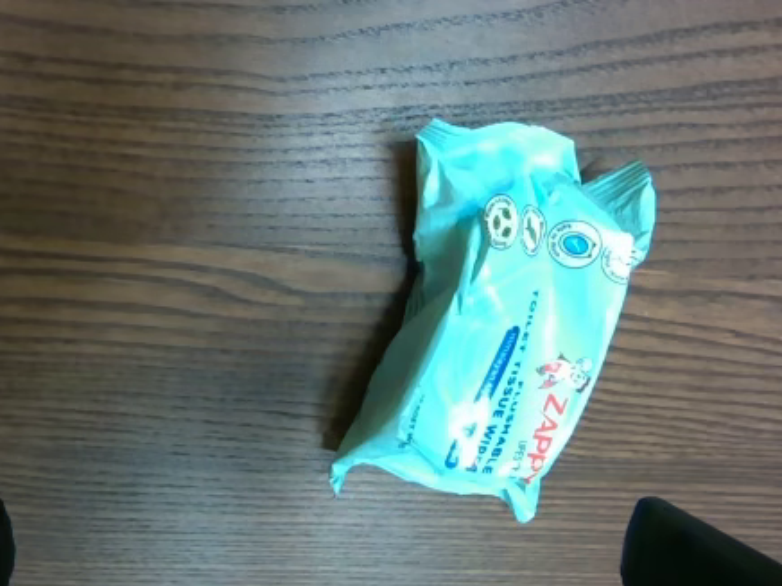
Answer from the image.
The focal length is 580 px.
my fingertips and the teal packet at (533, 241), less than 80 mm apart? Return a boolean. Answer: False
